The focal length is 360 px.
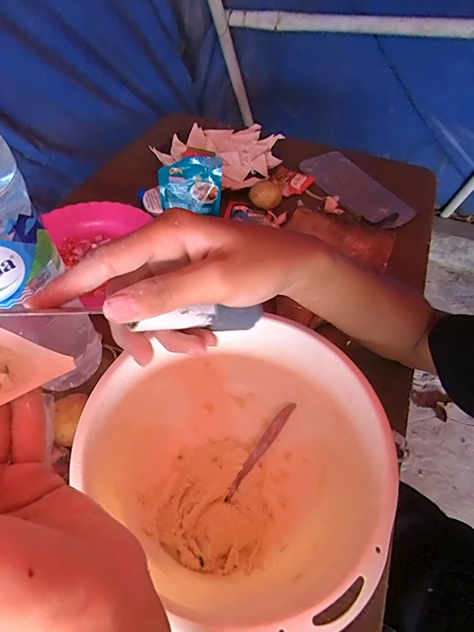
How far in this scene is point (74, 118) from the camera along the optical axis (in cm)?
86.7

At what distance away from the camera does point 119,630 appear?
12.7 centimetres

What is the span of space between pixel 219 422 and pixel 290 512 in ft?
0.362

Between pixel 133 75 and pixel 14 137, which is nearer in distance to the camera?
pixel 14 137

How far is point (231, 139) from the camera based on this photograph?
706mm

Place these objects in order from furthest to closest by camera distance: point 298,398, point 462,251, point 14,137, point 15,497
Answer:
1. point 462,251
2. point 14,137
3. point 298,398
4. point 15,497

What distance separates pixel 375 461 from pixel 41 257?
30.8 cm

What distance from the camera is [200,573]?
29.0 centimetres

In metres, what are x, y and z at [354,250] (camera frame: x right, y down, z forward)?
(0.179, -0.099, 0.545)

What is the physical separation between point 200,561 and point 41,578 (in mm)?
214

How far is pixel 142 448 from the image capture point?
1.162 ft

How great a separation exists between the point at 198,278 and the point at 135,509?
0.766 feet

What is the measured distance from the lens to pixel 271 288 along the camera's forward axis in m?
0.207

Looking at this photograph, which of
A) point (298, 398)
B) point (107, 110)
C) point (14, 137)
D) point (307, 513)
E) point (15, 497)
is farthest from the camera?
point (107, 110)

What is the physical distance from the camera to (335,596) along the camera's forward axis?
224 millimetres

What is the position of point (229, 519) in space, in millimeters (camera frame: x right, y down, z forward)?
(-7, 180, 317)

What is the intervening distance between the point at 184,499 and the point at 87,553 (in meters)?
0.213

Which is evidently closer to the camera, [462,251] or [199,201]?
[199,201]

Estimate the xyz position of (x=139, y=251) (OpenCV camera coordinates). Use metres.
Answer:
(-0.052, -0.034, 0.190)

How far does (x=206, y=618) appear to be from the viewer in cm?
21.8

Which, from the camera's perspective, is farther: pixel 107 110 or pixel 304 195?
pixel 107 110

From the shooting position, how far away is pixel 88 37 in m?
0.839

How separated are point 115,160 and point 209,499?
67.6 centimetres
